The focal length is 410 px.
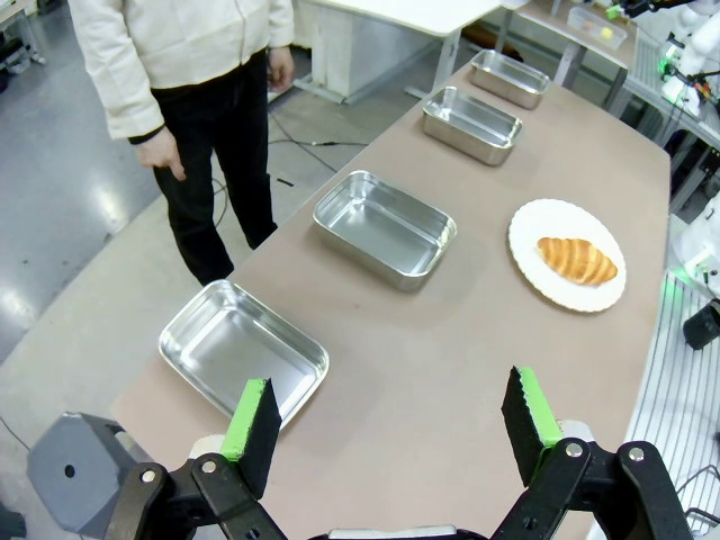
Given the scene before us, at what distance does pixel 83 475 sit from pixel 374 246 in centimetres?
84.9

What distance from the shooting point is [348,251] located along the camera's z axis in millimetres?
558

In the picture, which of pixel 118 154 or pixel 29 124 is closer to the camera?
pixel 118 154

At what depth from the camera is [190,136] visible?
85.3cm

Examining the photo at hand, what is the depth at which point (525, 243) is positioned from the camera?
61.6 cm

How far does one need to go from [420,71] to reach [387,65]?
316 mm

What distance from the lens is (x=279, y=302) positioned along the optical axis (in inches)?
21.22

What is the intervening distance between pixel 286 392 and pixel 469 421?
0.23 metres

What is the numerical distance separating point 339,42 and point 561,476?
2.28 metres

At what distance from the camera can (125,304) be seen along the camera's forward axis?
4.875 feet

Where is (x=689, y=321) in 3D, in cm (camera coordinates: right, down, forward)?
(75.2, 10.3, 71.3)

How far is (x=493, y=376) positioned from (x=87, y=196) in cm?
210.8

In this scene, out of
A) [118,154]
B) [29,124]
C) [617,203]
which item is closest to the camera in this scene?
[617,203]

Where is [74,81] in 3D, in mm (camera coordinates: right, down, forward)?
(-2223, -1516, 2366)

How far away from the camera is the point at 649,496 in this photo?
0.222 ft

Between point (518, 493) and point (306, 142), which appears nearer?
point (518, 493)

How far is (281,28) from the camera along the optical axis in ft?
2.72

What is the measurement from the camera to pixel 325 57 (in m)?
2.07

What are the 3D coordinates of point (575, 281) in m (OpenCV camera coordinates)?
(0.337, 0.009, 0.578)

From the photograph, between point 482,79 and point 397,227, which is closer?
point 397,227

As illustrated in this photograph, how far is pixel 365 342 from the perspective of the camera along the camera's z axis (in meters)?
0.52

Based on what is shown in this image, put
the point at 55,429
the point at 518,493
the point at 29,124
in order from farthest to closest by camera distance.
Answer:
the point at 29,124 > the point at 55,429 > the point at 518,493

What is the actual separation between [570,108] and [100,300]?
181.7 cm
